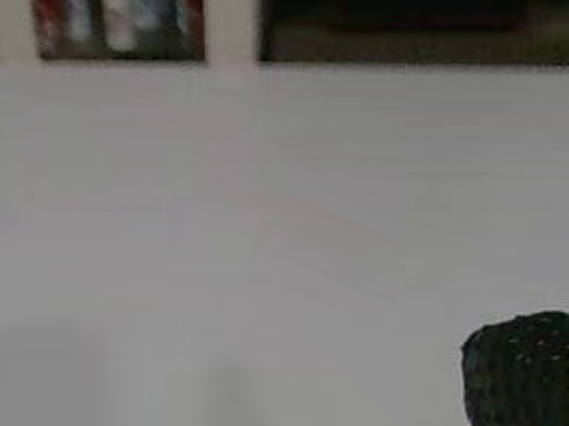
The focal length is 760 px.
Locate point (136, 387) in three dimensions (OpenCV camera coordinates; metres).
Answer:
(-0.046, 0.054, 0.225)

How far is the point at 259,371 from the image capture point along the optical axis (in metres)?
0.233

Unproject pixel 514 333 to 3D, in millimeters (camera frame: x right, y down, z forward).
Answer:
(27, 15, 96)

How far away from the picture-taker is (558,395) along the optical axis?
8.4cm

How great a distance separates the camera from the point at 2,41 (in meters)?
1.016

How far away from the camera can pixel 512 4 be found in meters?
0.997

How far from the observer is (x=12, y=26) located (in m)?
1.007

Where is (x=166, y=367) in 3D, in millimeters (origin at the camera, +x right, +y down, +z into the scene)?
(-38, 49, 234)

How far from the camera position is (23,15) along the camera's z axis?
1.000m

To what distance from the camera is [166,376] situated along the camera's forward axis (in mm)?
230

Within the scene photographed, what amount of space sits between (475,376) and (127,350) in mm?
161

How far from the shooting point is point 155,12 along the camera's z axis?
1.078 meters

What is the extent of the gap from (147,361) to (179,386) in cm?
1.6

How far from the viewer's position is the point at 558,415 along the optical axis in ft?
0.275
